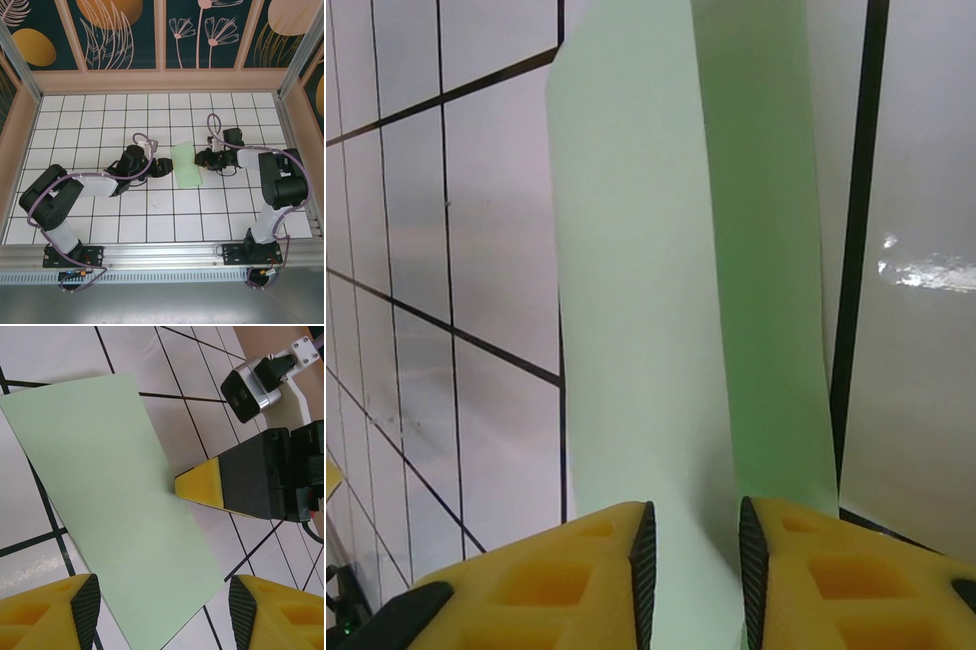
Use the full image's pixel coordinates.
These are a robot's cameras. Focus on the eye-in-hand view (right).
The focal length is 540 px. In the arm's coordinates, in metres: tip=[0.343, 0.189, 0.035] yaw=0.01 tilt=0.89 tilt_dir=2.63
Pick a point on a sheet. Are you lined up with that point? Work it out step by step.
Sheet: at (660, 271)
Going straight down, the gripper lands at: (770, 497)
Offset right in the image ≈ -0.031 m
Offset up in the image ≈ 0.046 m
Image right, in the arm's axes = (cos(yaw), sin(yaw)) = (cos(0.01), sin(0.01)) = (1.000, 0.010)
Image up, in the arm's axes = (-sin(yaw), cos(yaw)) = (-0.010, 1.000)
Move = offset right × image right + offset up × image up = -0.031 × (1.000, 0.010) + 0.046 × (-0.010, 1.000) = (-0.031, 0.046) m
Goal = tip + move = (0.343, 0.189) + (-0.031, 0.046) = (0.312, 0.235) m
Length of the move = √((-0.031)² + 0.046²) = 0.055 m
Lined up (within 0.02 m)? 0.055 ≥ 0.02, so no
